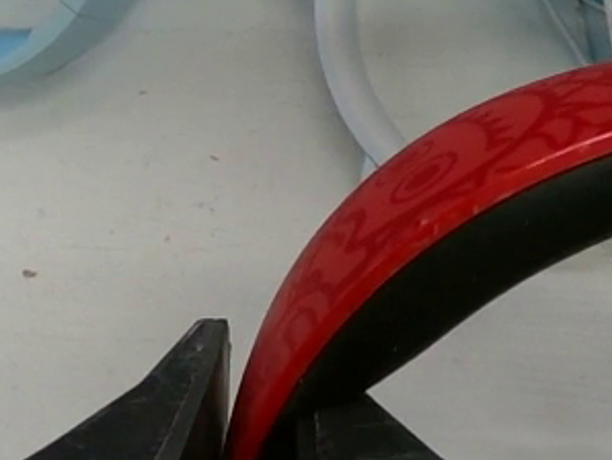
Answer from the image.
Looking through the camera, the spot at x=169, y=274 is about 0.372 meters away.
Looking through the camera, the spot at x=212, y=376 is about 0.116 meters away.
Looking through the camera, the spot at x=126, y=286 is about 0.375 meters away.
Looking through the camera, the spot at x=307, y=415 is about 0.098 meters away.
